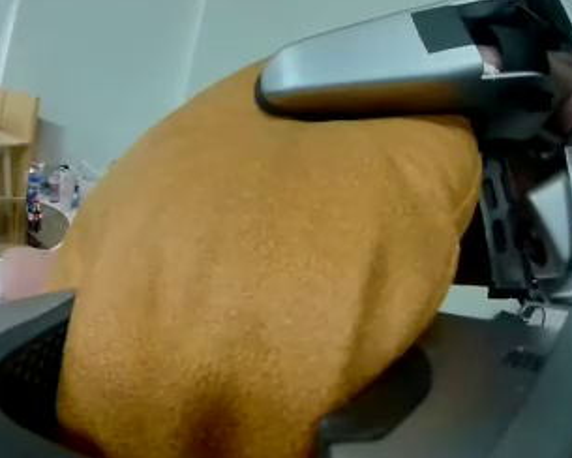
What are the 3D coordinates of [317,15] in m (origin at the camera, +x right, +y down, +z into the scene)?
(0.183, -0.813, 0.957)

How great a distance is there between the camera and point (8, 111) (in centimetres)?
105.9

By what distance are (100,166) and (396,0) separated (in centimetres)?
165.3

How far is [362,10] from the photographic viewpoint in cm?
93.4

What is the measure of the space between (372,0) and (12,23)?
2428 millimetres

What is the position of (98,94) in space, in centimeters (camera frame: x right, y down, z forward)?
(-99.1, -71.1, 117.9)

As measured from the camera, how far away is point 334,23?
961 mm

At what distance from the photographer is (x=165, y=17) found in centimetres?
101.6

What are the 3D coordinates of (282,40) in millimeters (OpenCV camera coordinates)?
(29, -742, 1000)

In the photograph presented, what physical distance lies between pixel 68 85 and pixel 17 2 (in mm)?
1047

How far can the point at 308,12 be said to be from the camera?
3.131ft

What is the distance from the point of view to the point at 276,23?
0.981 meters

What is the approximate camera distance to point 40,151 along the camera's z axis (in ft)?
4.375

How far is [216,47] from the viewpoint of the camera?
1036 mm

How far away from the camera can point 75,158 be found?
4.350 ft

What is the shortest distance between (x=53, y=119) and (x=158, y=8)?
998 mm

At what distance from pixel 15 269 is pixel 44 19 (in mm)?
1765
